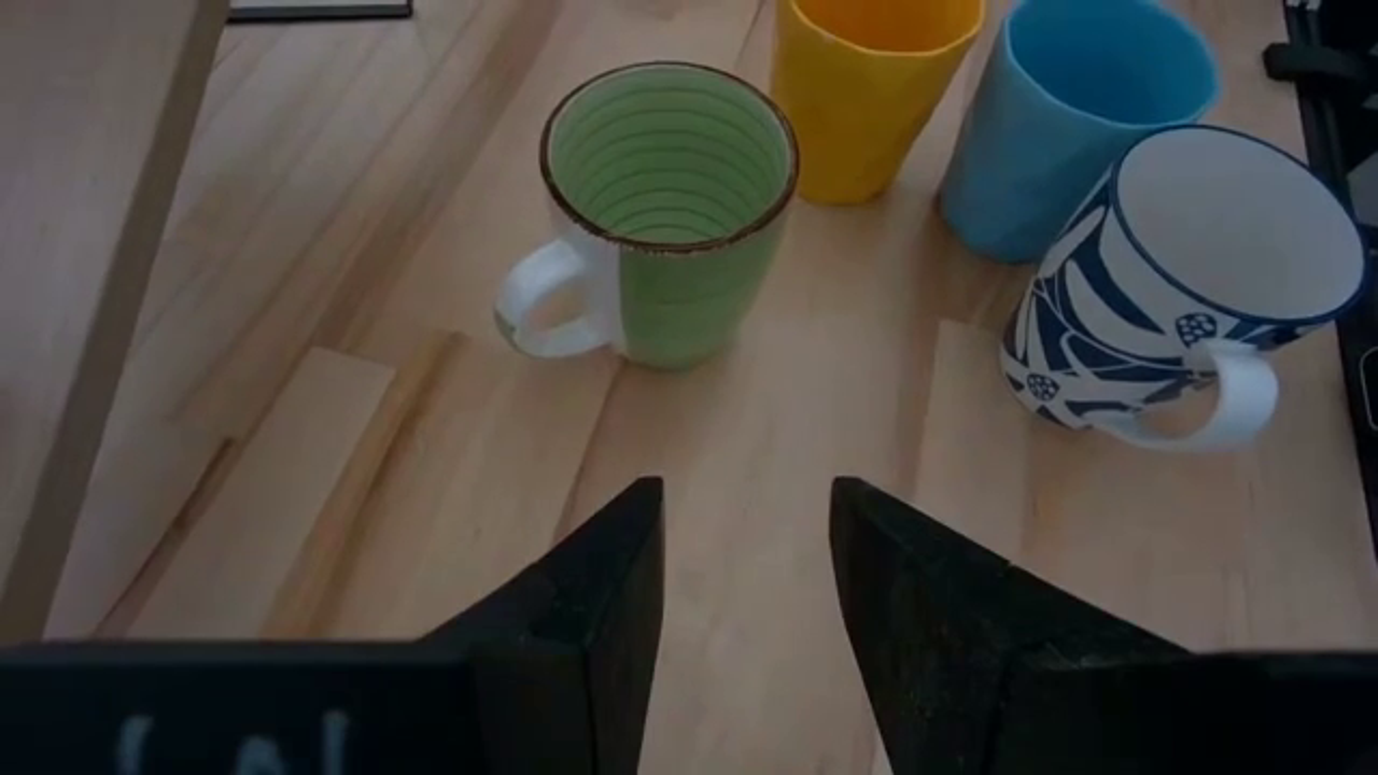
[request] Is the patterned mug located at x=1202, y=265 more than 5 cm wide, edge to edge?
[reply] Yes.
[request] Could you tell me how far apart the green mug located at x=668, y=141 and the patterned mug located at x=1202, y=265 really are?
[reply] About 20.4 cm.
